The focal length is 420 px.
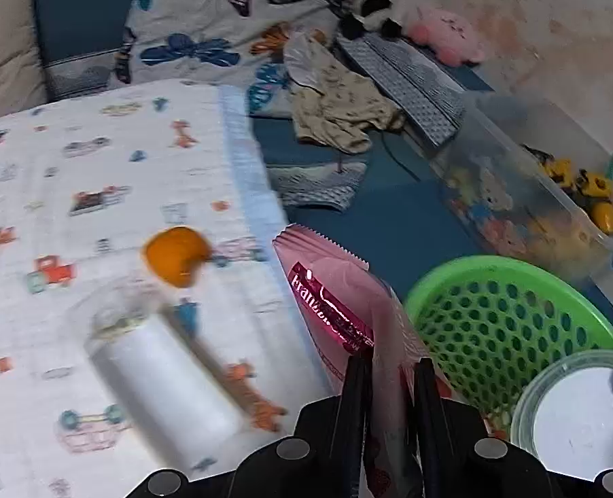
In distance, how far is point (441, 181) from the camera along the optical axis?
2.940ft

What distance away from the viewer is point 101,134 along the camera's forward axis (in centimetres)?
40.4

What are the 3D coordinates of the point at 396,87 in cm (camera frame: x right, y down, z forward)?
(22.2, -42.4, 102.3)

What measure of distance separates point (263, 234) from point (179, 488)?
28.0 cm

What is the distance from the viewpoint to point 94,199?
0.342 metres

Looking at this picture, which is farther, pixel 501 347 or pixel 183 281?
pixel 501 347

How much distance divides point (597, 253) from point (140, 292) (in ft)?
2.236

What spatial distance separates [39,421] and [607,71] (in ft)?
3.525

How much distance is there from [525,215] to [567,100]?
1.260ft

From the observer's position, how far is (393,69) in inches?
40.96

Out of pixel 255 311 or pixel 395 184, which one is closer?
pixel 255 311

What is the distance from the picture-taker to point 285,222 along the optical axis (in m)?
0.357

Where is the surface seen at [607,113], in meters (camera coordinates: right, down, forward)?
(0.649, -0.315, 0.715)

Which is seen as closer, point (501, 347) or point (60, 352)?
point (60, 352)

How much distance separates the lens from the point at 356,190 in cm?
85.9

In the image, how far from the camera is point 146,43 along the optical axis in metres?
0.932

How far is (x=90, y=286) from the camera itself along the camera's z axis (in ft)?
0.932

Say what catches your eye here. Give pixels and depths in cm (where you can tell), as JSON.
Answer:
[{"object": "lid", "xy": [584, 415]}, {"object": "pink snack wrapper", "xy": [339, 306], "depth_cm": 13.6}, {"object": "clear plastic jar", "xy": [162, 381]}, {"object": "orange peel", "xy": [176, 255], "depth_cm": 28.4}]
